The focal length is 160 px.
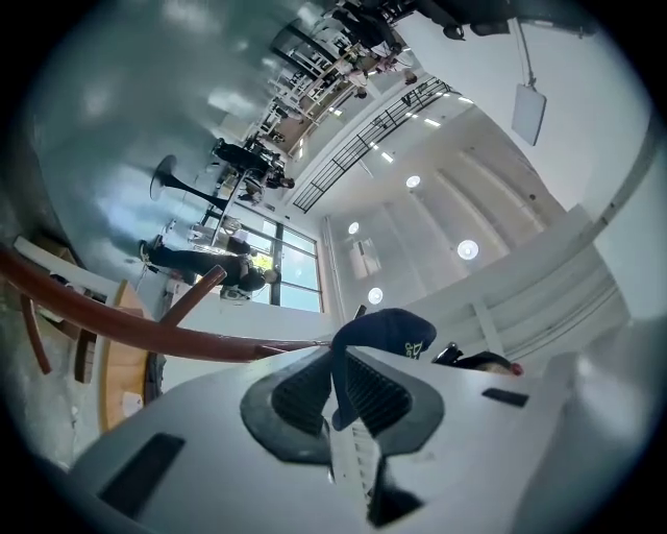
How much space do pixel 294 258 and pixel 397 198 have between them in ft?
16.393

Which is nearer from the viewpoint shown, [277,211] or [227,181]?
[227,181]

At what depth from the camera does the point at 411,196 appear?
5.806m

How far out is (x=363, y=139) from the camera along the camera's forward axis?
499.3cm

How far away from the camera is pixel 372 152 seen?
561.6 centimetres

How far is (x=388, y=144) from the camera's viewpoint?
5.334 meters

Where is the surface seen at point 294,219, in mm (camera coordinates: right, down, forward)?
(-1803, -2214, 6548)

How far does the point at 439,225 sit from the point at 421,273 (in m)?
1.909

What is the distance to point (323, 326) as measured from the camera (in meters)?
5.036

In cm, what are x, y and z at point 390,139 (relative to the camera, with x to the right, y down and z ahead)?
(223.5, -541.1, 520.0)

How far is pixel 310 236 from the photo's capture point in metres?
6.906

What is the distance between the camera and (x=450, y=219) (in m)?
4.687

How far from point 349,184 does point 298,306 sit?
18.079 feet

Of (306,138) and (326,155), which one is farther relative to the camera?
(306,138)

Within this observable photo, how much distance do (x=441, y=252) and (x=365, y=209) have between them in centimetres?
381.4

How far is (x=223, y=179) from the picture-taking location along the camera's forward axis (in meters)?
3.873

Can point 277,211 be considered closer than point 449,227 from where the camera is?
No
